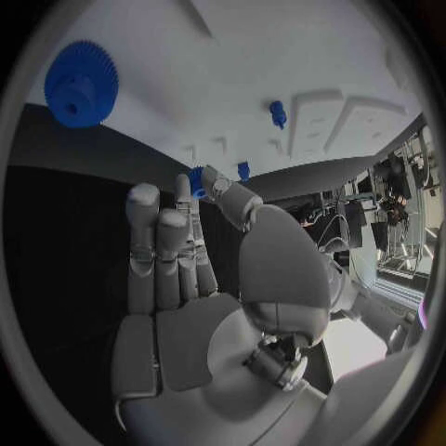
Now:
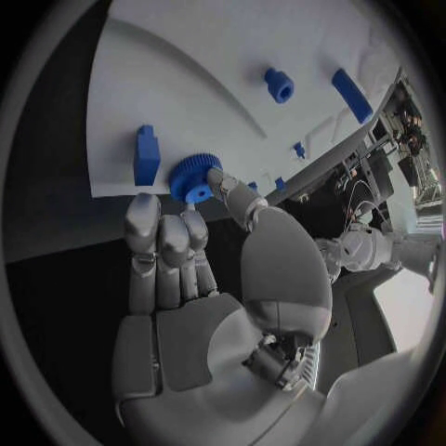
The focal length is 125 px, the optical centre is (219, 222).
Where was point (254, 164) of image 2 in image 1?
[194, 102]
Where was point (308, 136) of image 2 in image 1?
[298, 99]
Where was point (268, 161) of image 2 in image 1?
[223, 110]
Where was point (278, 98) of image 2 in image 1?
moved
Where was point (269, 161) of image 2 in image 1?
[225, 111]
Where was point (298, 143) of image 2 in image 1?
[279, 103]
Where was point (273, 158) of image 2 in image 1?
[232, 108]
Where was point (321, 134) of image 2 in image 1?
[317, 110]
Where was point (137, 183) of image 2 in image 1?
moved
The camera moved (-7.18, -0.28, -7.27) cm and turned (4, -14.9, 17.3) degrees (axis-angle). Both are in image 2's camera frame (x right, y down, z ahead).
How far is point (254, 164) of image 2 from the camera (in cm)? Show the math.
Match in image 1: (194, 102)
Lens distortion: too large to triangulate
Depth by eye ≈ 17.3 cm
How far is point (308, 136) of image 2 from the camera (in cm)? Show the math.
Match in image 1: (298, 99)
Lens distortion: too large to triangulate
Depth by eye ≈ 14.2 cm
